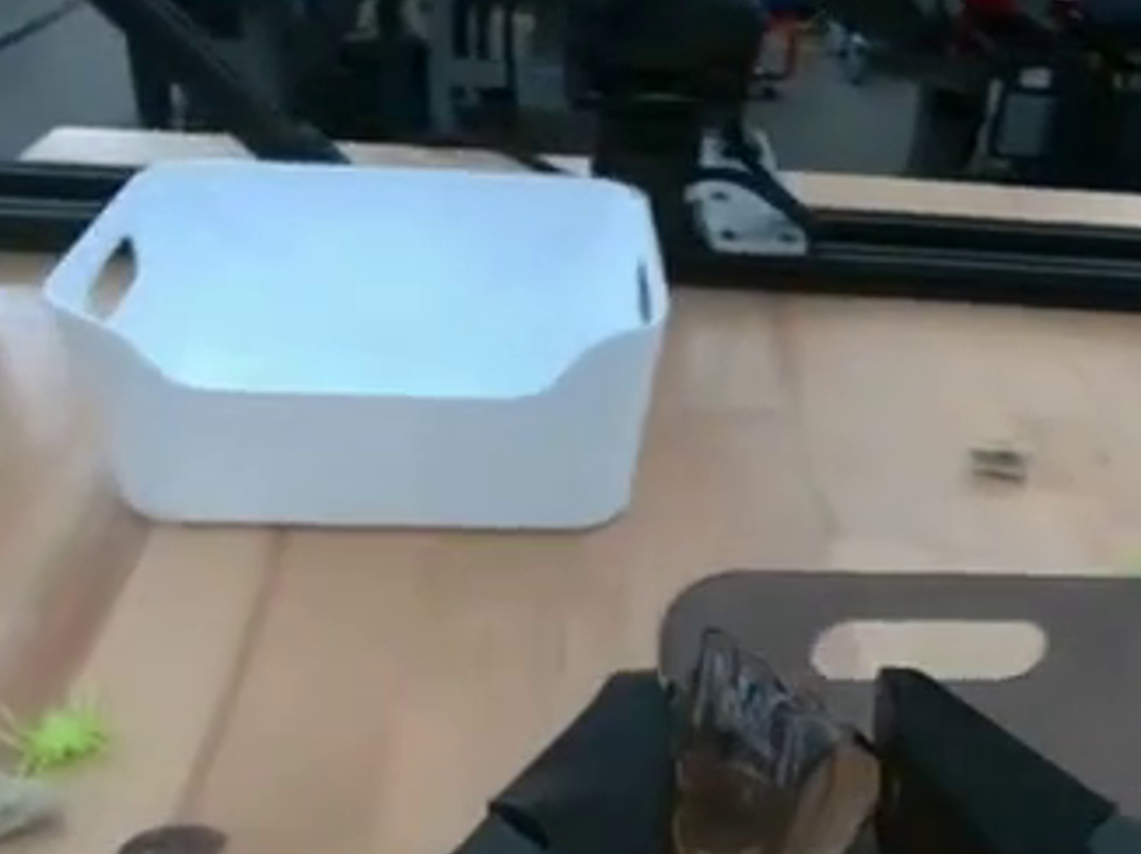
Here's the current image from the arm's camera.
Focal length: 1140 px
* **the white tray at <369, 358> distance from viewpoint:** 19 in.
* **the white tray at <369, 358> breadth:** 7 in.
